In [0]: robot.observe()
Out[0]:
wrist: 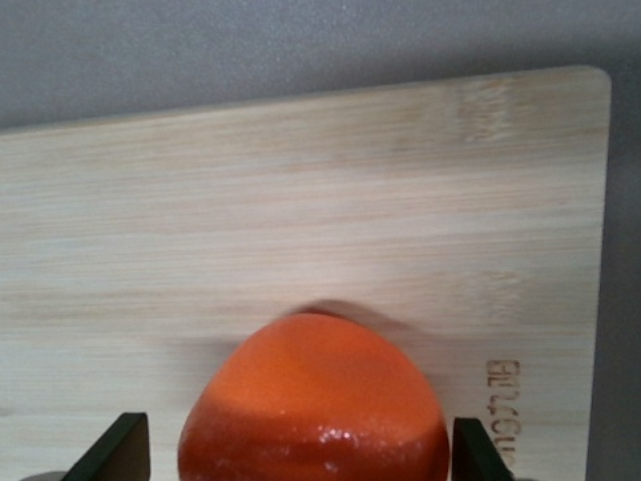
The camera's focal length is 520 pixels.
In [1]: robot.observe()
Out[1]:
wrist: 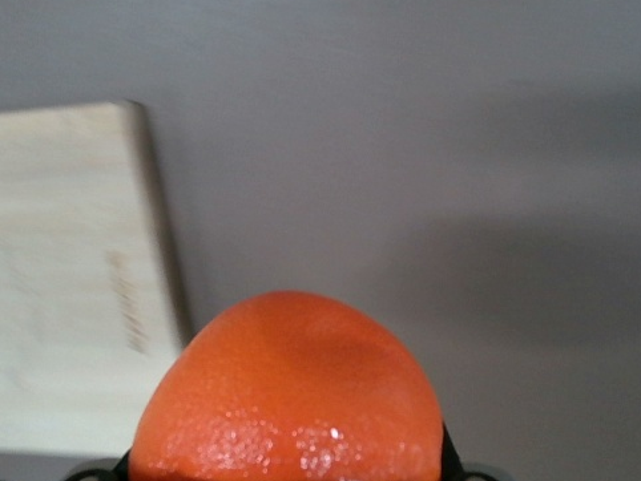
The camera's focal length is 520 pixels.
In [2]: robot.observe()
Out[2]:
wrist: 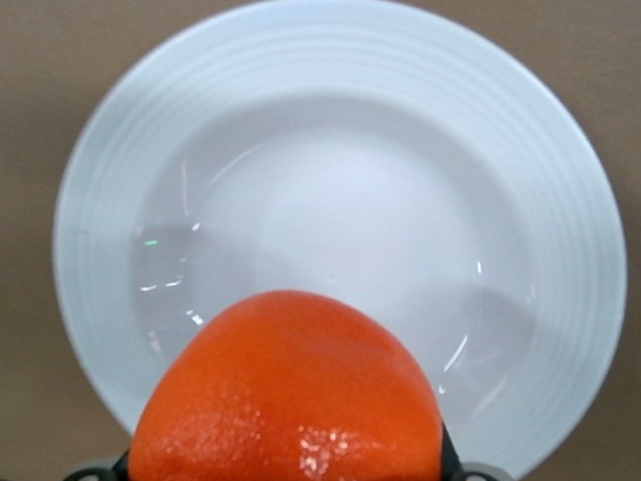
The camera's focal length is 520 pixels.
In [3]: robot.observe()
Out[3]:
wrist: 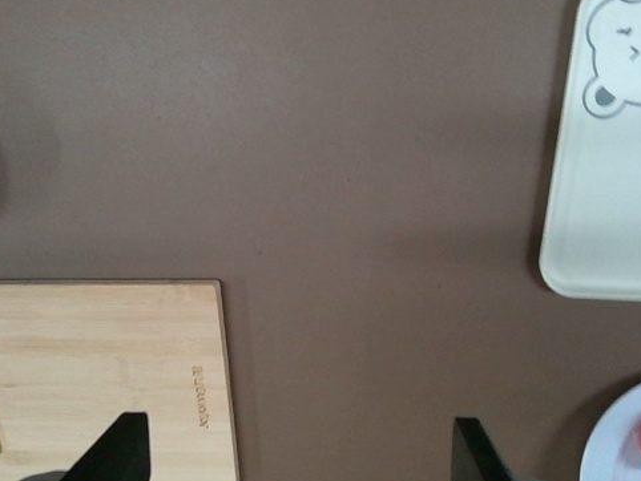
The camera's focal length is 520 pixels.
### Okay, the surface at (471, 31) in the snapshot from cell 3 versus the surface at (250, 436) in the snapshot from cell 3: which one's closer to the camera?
The surface at (471, 31) in the snapshot from cell 3.

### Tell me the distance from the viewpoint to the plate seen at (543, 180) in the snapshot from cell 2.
17.5 cm.

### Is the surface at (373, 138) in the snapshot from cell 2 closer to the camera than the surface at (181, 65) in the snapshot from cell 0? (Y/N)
N.

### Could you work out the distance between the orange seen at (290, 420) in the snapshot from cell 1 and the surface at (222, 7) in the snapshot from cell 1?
22.5 cm.

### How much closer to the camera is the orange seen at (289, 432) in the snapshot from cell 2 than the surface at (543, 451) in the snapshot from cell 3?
40.5 cm.

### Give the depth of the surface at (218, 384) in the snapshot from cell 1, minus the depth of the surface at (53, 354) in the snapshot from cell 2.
-15.5 cm.

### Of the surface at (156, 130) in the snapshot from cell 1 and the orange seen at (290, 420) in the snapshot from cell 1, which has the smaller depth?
The orange seen at (290, 420) in the snapshot from cell 1.

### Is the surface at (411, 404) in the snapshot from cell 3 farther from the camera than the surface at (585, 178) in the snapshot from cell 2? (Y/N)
Y.

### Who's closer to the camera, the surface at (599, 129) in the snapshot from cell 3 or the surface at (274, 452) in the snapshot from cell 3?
The surface at (599, 129) in the snapshot from cell 3.

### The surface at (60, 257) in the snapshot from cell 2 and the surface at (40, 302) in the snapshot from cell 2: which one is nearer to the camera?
The surface at (60, 257) in the snapshot from cell 2.

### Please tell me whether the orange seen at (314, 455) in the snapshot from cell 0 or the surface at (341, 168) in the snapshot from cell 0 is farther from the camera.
The surface at (341, 168) in the snapshot from cell 0.

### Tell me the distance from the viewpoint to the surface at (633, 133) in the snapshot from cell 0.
14.3 cm.

